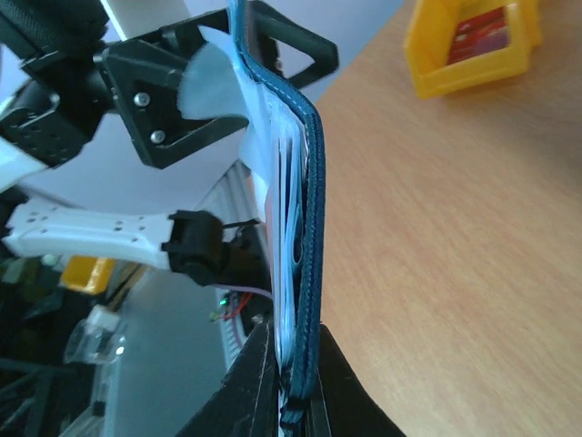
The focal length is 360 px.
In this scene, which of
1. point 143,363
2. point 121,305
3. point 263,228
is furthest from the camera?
point 121,305

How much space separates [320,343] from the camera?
7.6 cm

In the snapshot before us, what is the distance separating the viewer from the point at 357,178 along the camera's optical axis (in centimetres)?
49.6

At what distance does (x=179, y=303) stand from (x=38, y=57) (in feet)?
1.76

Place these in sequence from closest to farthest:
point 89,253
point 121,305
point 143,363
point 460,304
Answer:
point 460,304
point 89,253
point 143,363
point 121,305

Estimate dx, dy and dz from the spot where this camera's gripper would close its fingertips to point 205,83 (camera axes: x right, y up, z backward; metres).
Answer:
(-0.039, 0.094, -0.068)

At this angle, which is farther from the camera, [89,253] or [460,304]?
[89,253]

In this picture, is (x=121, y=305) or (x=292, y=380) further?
(x=121, y=305)

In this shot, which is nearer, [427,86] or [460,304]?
[460,304]

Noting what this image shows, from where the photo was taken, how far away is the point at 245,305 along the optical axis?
535 mm

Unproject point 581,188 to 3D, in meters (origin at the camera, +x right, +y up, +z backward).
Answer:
(0.245, 0.023, -0.296)

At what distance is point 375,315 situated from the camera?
0.38 meters

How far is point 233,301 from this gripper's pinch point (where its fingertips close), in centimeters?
48.2

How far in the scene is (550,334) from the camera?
268mm

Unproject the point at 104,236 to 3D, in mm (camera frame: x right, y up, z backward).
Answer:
(-232, -26, -448)

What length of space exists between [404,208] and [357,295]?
11.5cm

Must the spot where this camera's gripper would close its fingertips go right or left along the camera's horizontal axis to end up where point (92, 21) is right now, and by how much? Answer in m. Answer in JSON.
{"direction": "left", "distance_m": 0.131}

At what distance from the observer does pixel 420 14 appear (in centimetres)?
42.9

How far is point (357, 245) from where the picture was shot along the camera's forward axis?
0.44m

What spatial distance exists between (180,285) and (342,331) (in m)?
0.43

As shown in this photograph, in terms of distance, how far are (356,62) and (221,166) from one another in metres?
0.35

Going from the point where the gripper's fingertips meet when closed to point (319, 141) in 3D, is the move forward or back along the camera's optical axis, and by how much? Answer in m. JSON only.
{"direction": "back", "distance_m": 0.019}

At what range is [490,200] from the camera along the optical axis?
0.35m

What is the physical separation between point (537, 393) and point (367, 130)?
0.38 metres

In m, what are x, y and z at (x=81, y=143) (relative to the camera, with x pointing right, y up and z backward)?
(-0.171, 0.060, -0.294)

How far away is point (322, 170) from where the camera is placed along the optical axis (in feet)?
0.24

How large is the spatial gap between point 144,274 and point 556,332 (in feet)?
2.79
